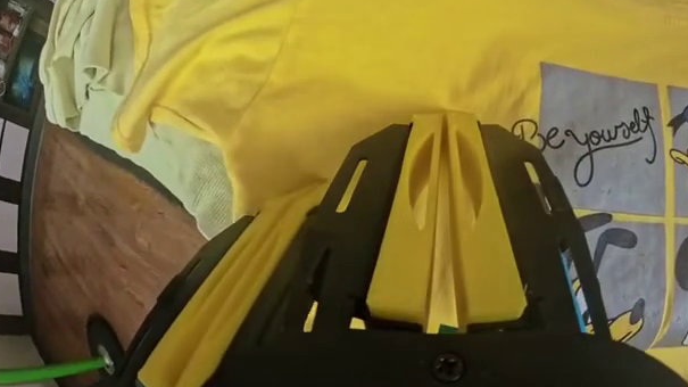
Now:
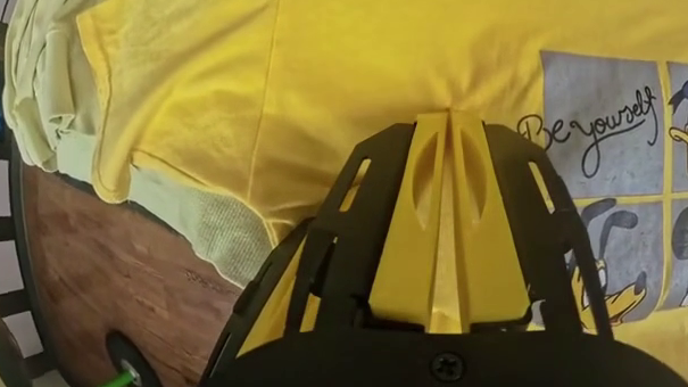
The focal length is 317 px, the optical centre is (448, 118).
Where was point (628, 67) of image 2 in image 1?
[627, 86]
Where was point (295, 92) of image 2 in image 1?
[305, 68]
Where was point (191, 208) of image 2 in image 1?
[189, 163]
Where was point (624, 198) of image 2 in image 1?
[622, 215]
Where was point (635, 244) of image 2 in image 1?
[633, 266]
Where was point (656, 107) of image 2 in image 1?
[654, 127]
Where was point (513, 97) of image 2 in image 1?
[510, 101]
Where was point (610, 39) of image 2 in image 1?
[610, 58]
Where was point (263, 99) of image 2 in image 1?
[276, 71]
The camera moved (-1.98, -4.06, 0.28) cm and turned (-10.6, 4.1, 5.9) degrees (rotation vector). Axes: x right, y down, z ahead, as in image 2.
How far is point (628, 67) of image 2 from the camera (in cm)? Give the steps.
Same point in image 1: (627, 86)
Lens distortion: too large to triangulate
Depth by eye: about 21.7 cm
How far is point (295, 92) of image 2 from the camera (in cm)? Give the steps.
Same point in image 1: (305, 68)
Lens distortion: too large to triangulate
Depth by eye: about 17.4 cm
